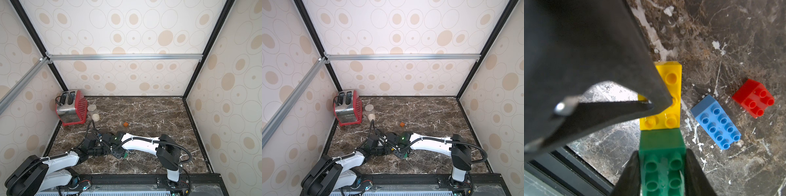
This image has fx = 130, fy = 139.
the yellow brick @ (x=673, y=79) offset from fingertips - Right: 0in, then up: 2in, then forward: 1in
